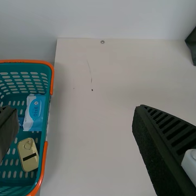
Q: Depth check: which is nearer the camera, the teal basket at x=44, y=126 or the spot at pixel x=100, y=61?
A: The teal basket at x=44, y=126, I think.
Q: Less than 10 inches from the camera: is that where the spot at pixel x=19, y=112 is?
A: No
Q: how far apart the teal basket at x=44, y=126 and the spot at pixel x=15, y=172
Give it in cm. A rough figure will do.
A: It comes to 26 centimetres.
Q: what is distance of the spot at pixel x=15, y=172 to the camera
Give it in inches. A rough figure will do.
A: Somewhere near 20 inches.
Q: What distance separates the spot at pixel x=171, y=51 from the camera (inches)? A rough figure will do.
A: Close to 23 inches.
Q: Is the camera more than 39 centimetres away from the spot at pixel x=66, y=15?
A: Yes
